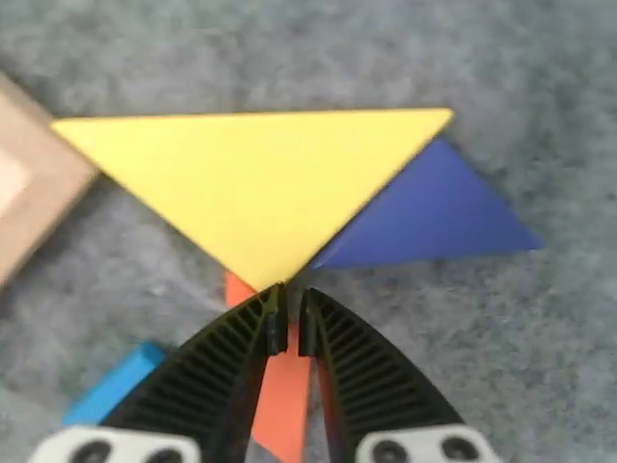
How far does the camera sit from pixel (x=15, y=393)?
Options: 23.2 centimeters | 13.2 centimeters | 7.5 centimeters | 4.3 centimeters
13.2 centimeters
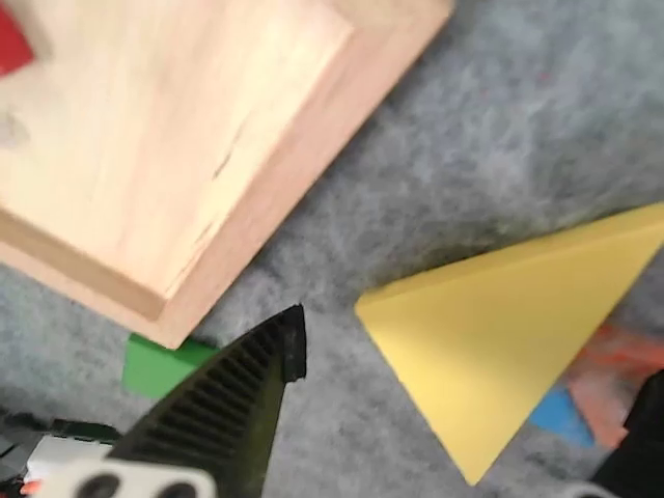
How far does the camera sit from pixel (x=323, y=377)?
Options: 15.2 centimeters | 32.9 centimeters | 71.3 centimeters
15.2 centimeters
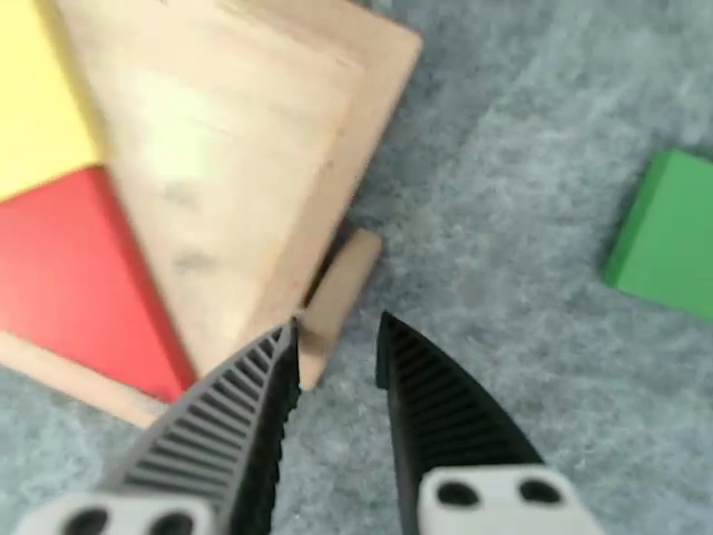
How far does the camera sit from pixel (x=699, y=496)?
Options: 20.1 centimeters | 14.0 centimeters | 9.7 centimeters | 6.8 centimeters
14.0 centimeters
